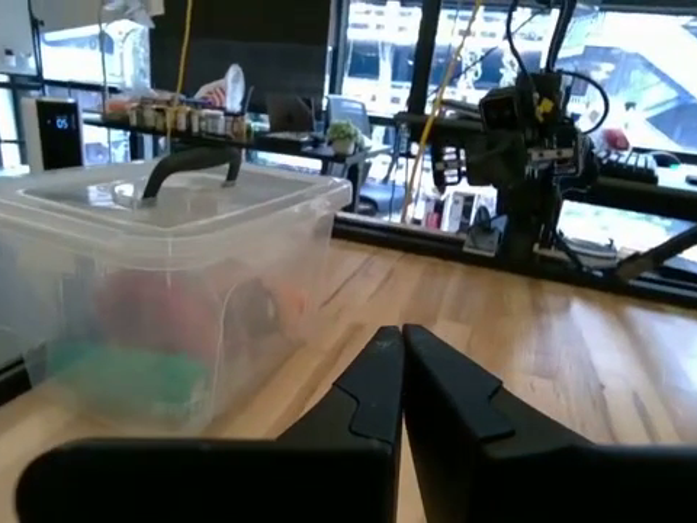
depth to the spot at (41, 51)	357 cm
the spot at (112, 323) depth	31 cm
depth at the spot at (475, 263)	71 cm
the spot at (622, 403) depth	41 cm
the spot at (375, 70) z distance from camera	288 cm
